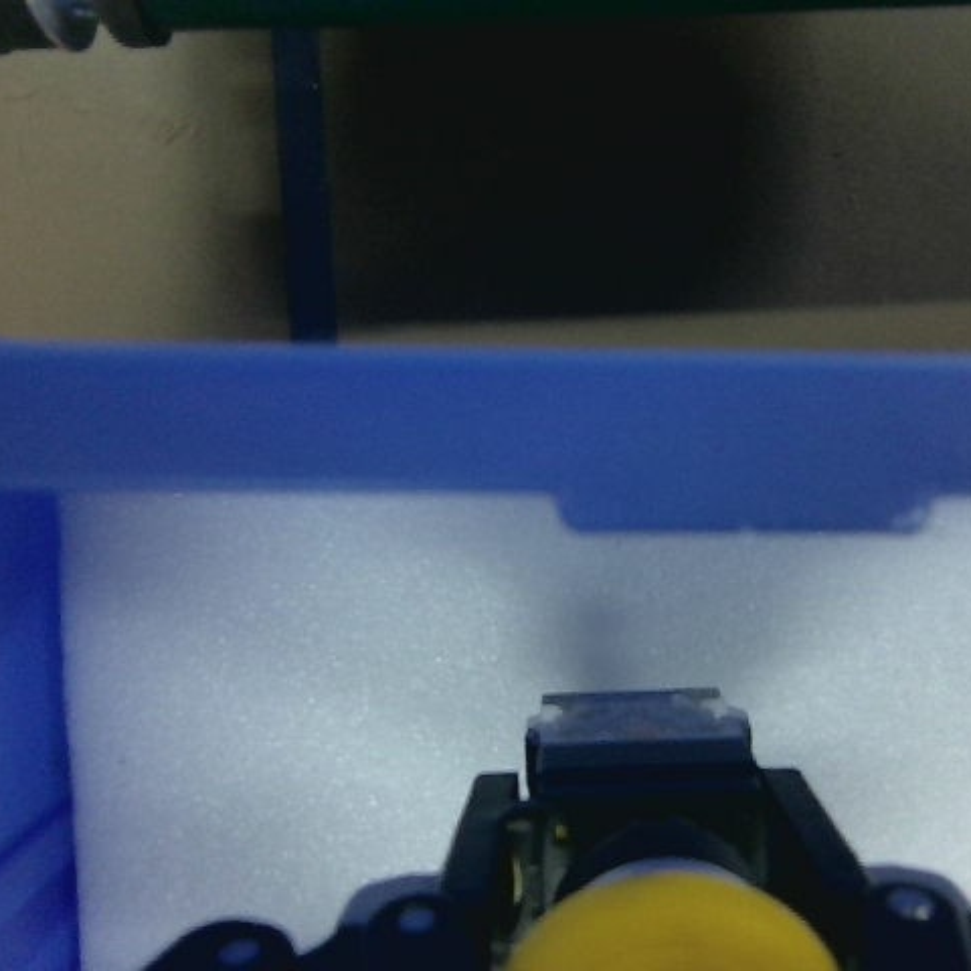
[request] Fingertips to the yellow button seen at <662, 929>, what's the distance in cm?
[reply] ~5.4 centimeters
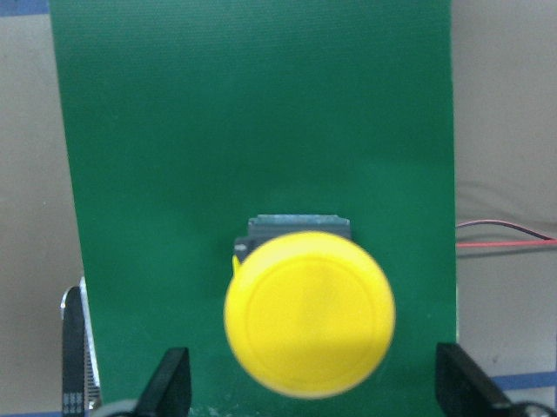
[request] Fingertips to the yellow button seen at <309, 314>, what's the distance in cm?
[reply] ~3.3 centimeters
